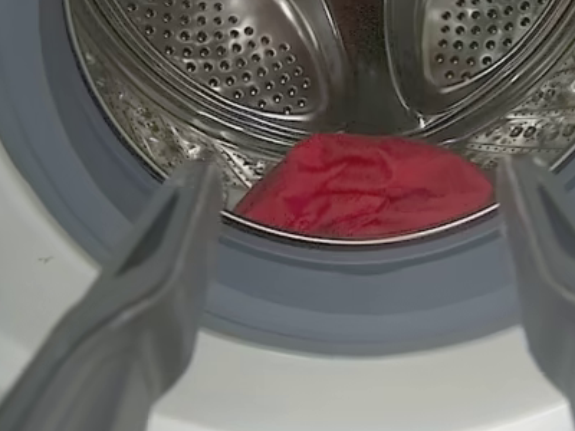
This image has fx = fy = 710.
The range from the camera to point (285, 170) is 0.54 m.
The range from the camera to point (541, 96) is 0.67 m.
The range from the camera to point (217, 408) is 0.43 m.
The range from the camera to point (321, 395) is 0.42 m.
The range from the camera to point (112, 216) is 0.35 m.
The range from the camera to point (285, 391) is 0.42 m.
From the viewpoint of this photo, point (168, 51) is 0.71 m away.
